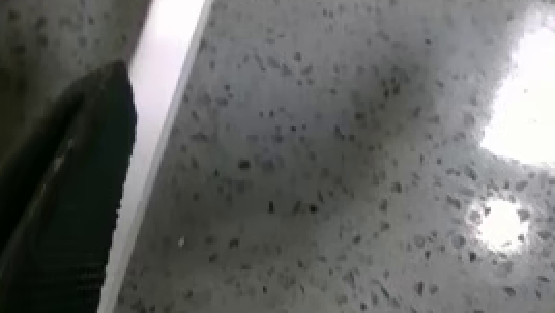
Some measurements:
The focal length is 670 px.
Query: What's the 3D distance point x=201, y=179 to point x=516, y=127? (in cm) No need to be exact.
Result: It comes to 9 centimeters.
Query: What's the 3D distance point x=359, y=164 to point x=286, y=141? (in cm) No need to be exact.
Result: It comes to 2 centimeters.
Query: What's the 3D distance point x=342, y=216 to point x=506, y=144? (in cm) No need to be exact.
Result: It comes to 5 centimeters.
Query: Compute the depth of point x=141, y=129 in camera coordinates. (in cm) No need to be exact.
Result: Its depth is about 15 centimeters.
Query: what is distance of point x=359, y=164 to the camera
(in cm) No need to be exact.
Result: I'd estimate 19 centimeters.
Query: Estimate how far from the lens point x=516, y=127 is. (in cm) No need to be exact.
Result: Its depth is about 19 centimeters.
